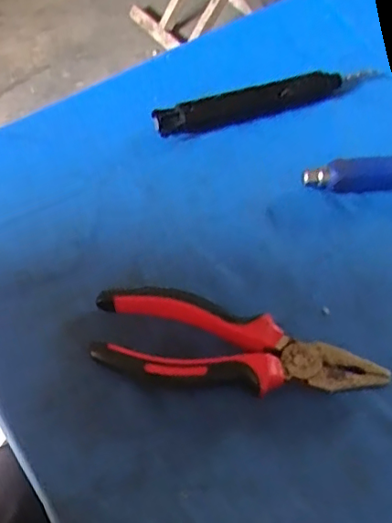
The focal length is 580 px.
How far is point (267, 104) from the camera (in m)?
0.400
